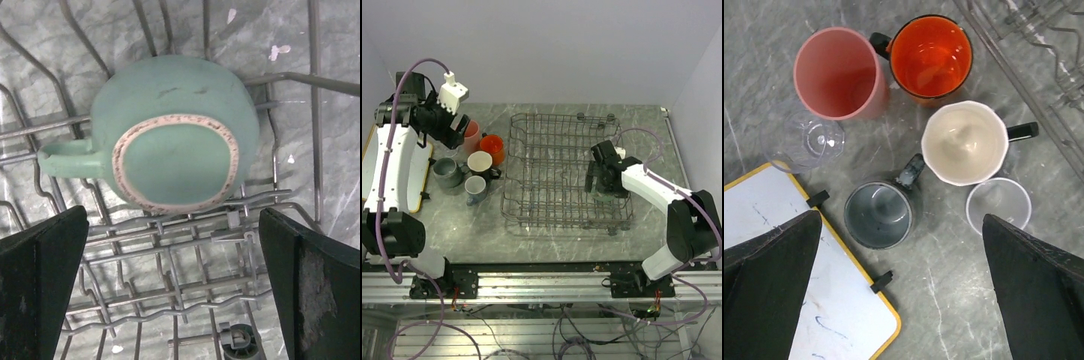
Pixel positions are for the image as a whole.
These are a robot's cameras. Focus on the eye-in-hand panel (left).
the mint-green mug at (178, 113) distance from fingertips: 0.057 metres.
